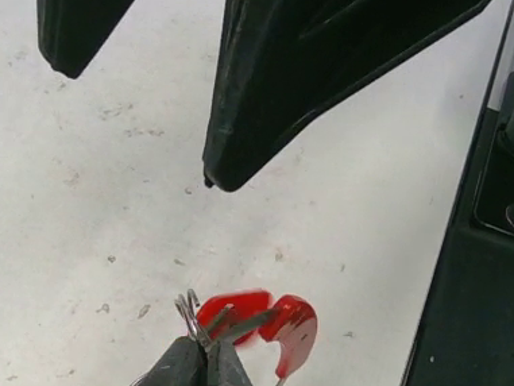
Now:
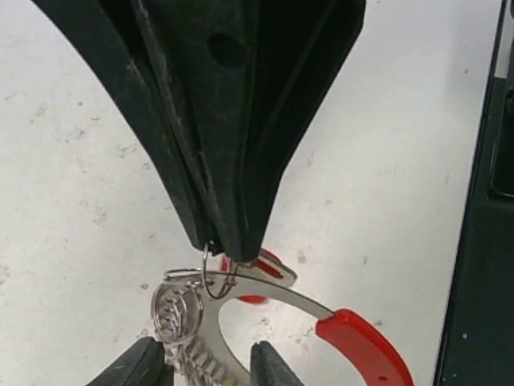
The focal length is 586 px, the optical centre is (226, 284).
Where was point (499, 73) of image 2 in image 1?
[493, 105]
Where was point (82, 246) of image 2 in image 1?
[49, 206]
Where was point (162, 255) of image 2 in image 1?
[135, 229]
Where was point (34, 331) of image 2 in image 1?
out of view
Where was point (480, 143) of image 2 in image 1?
[467, 170]
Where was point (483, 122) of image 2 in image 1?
[472, 149]
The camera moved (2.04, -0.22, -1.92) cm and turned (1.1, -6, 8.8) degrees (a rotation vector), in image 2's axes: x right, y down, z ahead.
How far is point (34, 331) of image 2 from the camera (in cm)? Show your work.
Match in image 1: out of view, so can't triangulate
Depth ≈ 38.7 cm
